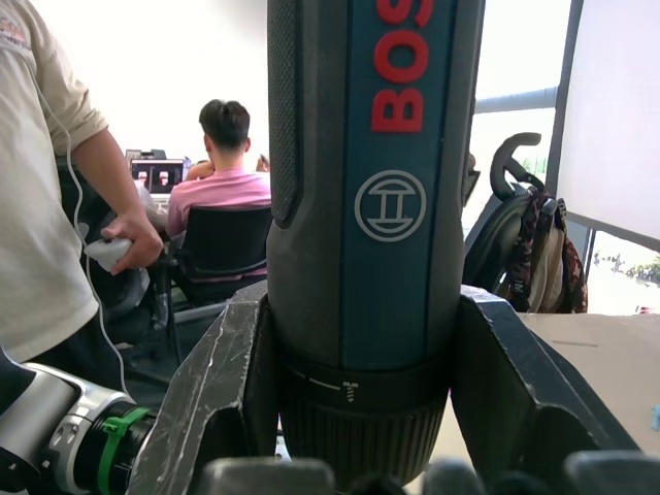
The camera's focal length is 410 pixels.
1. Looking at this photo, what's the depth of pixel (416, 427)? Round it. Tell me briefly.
Relative to the camera, pixel (416, 427) sits at a depth of 0.08 meters.
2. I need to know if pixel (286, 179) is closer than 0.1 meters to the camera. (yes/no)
yes
